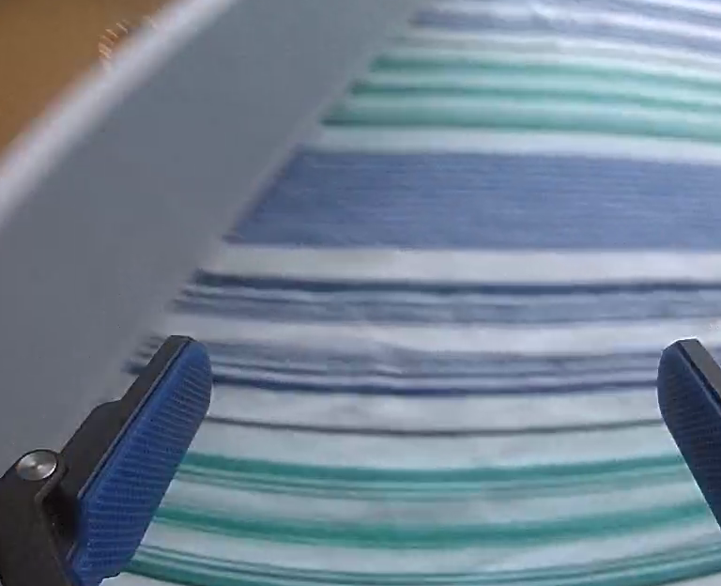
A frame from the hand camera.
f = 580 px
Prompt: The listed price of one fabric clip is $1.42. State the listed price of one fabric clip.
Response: The listed price of one fabric clip is $1.42.

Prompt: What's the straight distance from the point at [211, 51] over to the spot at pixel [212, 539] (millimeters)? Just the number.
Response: 158

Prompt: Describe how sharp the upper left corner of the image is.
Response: The upper left corner looks blurry.

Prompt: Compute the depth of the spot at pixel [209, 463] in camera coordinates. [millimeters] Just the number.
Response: 192

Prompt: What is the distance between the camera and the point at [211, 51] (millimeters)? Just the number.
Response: 166

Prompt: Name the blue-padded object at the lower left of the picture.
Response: a gripper finger

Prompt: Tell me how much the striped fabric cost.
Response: The photo can't show what the fabric cost.

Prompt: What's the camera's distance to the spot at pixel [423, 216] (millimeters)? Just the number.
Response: 234

